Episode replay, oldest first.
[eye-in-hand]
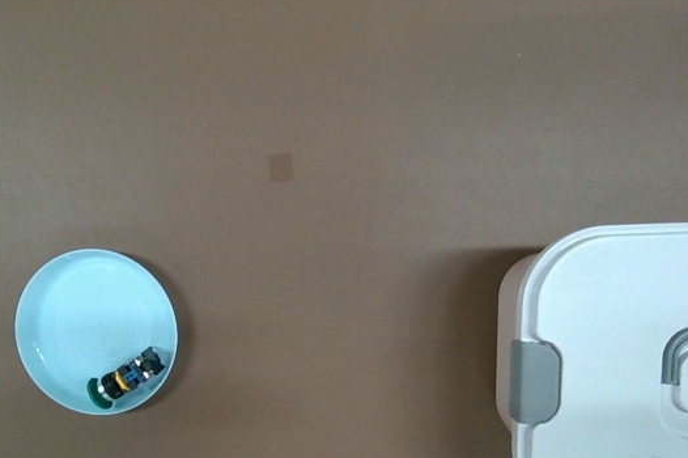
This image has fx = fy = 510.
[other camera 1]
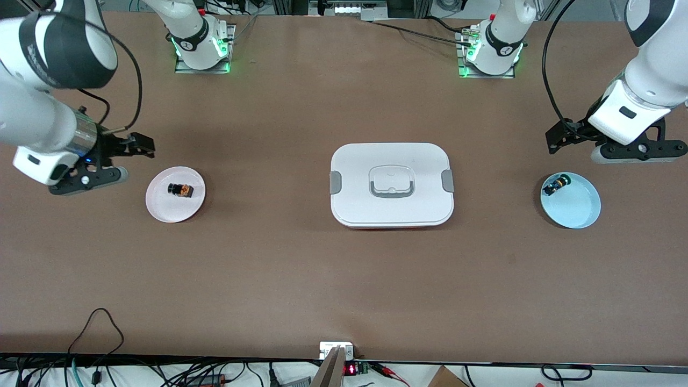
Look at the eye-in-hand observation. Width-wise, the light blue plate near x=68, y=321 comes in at 18.5 cm.
